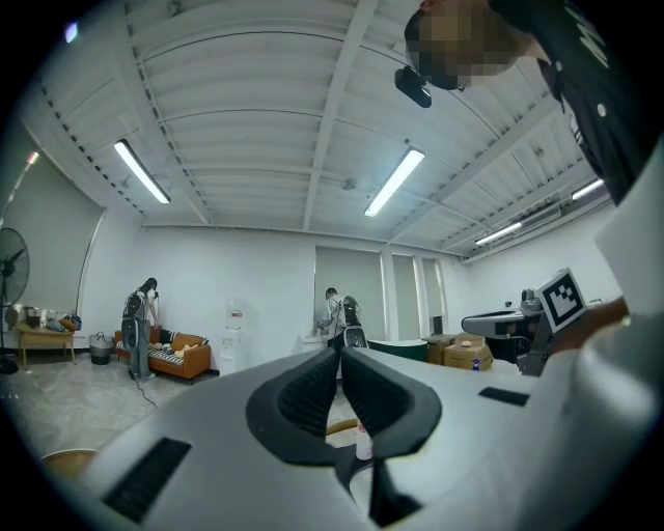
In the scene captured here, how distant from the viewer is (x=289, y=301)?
261.9cm

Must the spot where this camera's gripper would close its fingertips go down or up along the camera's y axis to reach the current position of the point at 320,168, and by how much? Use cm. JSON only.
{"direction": "up", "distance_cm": 115.0}

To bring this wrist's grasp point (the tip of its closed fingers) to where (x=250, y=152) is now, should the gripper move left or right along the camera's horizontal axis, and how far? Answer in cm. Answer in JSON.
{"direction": "left", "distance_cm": 96.3}

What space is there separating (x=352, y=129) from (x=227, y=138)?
1318mm

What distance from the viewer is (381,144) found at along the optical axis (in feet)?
4.563

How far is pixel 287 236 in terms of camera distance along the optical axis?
2.918 metres

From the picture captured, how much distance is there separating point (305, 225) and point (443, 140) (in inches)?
92.12

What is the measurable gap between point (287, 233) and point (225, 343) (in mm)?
2161

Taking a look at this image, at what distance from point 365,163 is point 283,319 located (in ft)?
8.554

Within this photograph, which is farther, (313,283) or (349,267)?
(349,267)

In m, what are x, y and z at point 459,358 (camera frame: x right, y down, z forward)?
(1.934, 1.411, 1.831)

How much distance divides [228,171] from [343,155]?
1488 millimetres

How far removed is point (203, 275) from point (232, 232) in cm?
95.0

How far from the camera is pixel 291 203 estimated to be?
2.381 metres

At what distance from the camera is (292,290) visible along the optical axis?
267.9cm

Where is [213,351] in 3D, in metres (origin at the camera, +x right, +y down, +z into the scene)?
(-1.998, 1.390, 2.026)

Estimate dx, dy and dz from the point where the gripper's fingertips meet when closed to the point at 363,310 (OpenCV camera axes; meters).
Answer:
(0.585, 0.815, 2.926)

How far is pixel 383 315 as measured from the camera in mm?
3129

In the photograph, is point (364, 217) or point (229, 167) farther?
point (364, 217)

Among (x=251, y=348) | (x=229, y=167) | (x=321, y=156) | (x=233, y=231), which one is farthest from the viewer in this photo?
(x=233, y=231)

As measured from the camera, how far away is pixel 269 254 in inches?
107.63

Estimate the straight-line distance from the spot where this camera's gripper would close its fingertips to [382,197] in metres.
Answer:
2.025

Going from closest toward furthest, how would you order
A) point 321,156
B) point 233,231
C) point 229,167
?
point 321,156, point 229,167, point 233,231

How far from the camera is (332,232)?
297.9 cm

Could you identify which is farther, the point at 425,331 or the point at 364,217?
the point at 425,331

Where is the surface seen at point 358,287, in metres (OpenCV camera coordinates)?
(0.498, 0.418, 3.136)

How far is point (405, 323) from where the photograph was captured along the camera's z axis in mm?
3179
